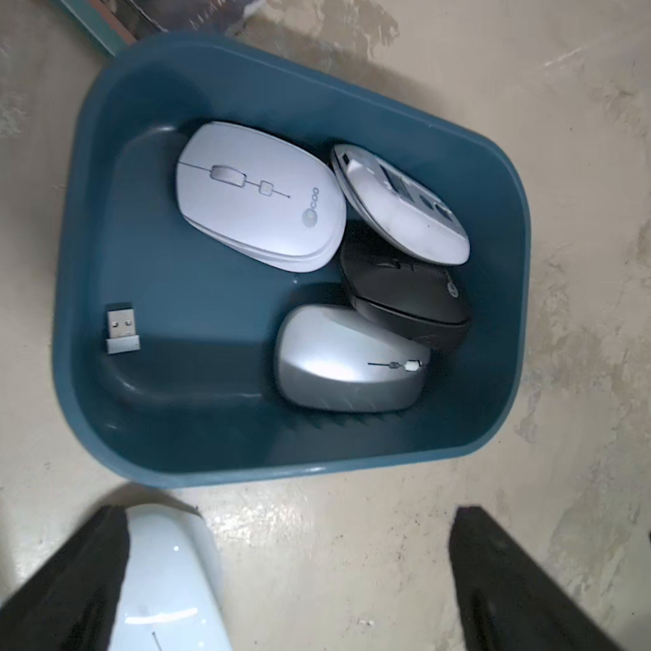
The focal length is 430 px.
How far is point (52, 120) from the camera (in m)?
0.193
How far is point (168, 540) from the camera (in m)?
0.199
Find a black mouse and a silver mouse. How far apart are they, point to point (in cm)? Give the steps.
Black mouse: pixel (406, 304), depth ≈ 23.5 cm
Silver mouse: pixel (348, 356), depth ≈ 23.7 cm
Difference in the image plane ≈ 4.2 cm
Depth difference = 23.7 - 23.5 = 0.2 cm
Straight-line distance = √(difference in the image plane² + depth difference²) = √(4.2² + 0.2²) = 4.2 cm
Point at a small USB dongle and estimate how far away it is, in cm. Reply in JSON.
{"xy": [123, 329], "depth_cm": 20.5}
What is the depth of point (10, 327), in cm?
18.6
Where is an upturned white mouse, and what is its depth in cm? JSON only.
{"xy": [401, 206], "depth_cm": 22.5}
